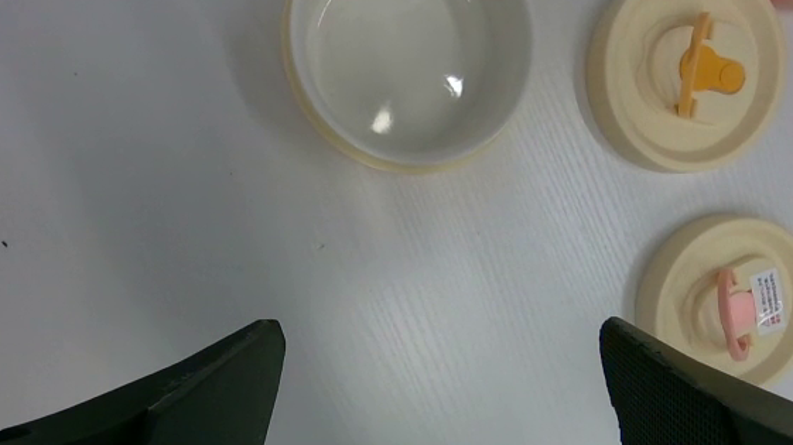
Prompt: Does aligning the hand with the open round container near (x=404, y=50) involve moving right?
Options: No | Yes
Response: No

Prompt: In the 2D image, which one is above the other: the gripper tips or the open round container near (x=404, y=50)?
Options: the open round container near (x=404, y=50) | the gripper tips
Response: the open round container near (x=404, y=50)

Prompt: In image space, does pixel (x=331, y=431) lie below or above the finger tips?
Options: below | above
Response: below

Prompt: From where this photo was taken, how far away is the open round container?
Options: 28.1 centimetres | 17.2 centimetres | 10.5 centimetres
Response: 28.1 centimetres

